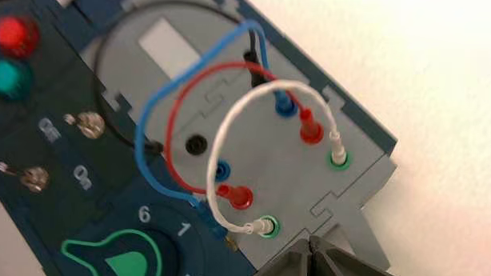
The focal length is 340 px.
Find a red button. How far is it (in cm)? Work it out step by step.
Location: (17, 33)
Edge pixels: (17, 18), (17, 58)
Span in pixels = 58 − 18 = 40 px
True span ≈ 2.8 cm
Distance = focal length × true span / span in pixels = 340 × 2.8 / 40 = 23.8 cm
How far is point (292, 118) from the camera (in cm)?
20.4
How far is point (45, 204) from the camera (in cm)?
22.7
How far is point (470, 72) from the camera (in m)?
0.274
